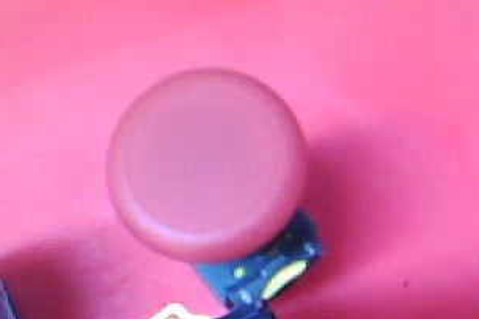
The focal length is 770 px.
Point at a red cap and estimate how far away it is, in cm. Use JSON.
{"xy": [206, 157], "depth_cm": 14.3}
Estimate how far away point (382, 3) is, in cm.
23.3
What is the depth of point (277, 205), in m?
0.141
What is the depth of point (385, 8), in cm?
23.3
